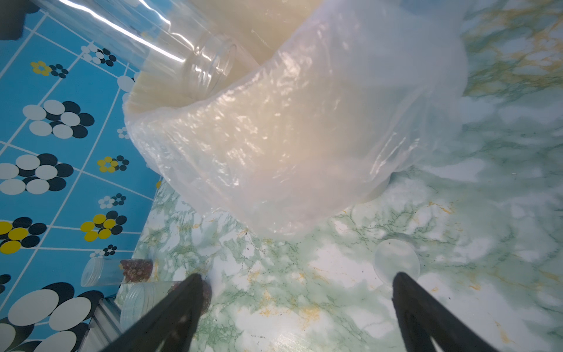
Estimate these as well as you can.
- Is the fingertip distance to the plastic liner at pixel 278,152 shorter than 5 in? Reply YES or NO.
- YES
